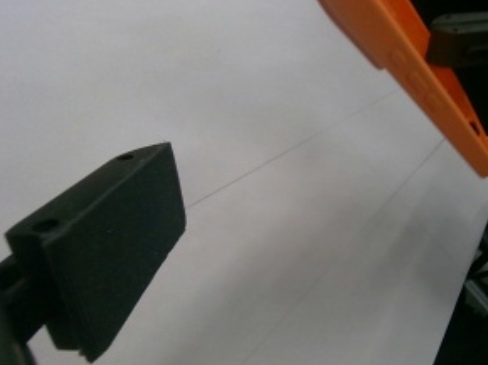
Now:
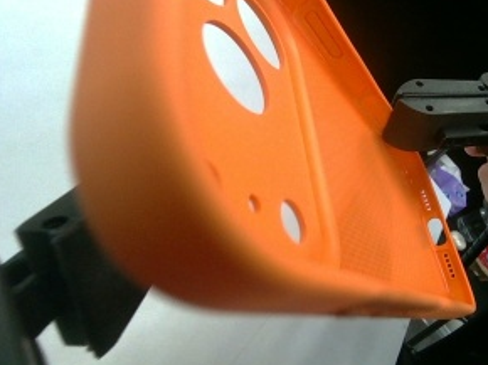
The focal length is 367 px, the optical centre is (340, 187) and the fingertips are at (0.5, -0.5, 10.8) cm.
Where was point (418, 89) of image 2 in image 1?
[448, 20]
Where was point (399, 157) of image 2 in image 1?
[441, 76]
